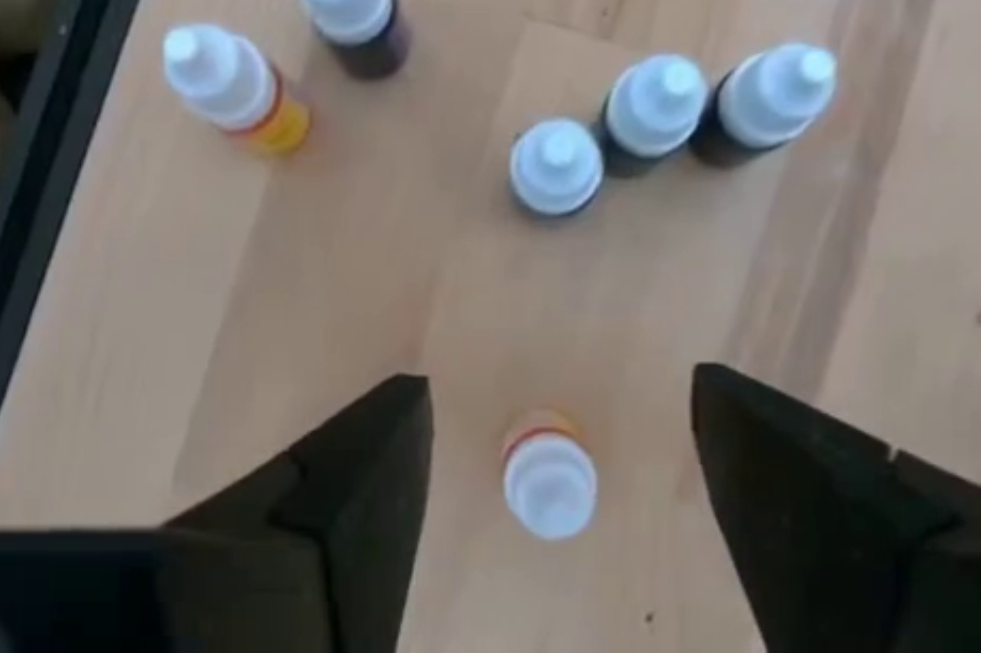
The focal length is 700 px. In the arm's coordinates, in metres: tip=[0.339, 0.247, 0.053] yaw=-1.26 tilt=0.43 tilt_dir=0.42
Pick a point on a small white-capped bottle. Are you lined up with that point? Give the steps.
Small white-capped bottle: pixel (547, 478)
Going straight down, the gripper lands at: (555, 366)
Gap right in the image ≈ -0.002 m
Gap up in the image ≈ -0.017 m
Image right, in the arm's axes = (cos(yaw), sin(yaw)) = (cos(-1.26), sin(-1.26)) = (0.306, -0.952)
Image up, in the arm's axes = (-sin(yaw), cos(yaw)) = (0.952, 0.306)
Move = gap right × image right + gap up × image up = -0.002 × (0.306, -0.952) + (-0.017) × (0.952, 0.306) = (-0.017, -0.003) m
New position = tip + move = (0.339, 0.247) + (-0.017, -0.003) = (0.322, 0.244) m
Distance to move = √((-0.017)² + (-0.003)²) = 0.017 m
Lined up (within 0.02 m)? 0.017 < 0.02, so yes
